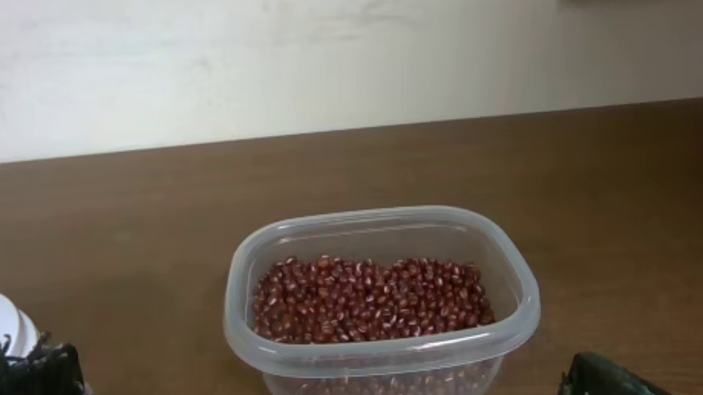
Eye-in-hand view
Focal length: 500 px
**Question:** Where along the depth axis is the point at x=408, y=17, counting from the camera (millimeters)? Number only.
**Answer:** 575

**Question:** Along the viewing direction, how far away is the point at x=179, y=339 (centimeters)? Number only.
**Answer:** 33.4

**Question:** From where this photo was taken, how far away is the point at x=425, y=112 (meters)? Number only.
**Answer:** 0.638

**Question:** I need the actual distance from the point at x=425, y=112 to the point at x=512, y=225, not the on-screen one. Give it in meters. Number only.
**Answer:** 0.245

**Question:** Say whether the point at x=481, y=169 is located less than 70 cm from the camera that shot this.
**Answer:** yes

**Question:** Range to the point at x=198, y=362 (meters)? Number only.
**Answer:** 0.316

